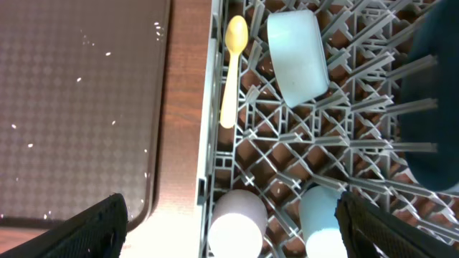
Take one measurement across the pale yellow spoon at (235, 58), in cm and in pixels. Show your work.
True size ≈ 15.9 cm
Edges: (231, 127), (238, 15)
Size in the image = √((238 − 231)² + (127 − 15)²) = 112 px
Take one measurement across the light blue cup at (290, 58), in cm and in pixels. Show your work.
True size ≈ 5.8 cm
Edges: (271, 62), (323, 52)
Size in the image = √((323 − 271)² + (62 − 52)²) = 53 px
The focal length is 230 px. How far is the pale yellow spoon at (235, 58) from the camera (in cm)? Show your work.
Depth = focal length × true size / size in the image = 230 × 15.9 / 112 = 32.7 cm
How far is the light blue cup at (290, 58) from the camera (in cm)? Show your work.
Depth = focal length × true size / size in the image = 230 × 5.8 / 53 = 25.2 cm
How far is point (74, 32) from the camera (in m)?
0.367
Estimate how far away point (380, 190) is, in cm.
32.6
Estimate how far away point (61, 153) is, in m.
0.351
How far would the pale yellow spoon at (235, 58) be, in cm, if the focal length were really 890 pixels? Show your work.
Depth = focal length × true size / size in the image = 890 × 15.9 / 112 = 126.3 cm
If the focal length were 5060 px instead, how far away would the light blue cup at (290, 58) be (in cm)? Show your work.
Depth = focal length × true size / size in the image = 5060 × 5.8 / 53 = 553.7 cm
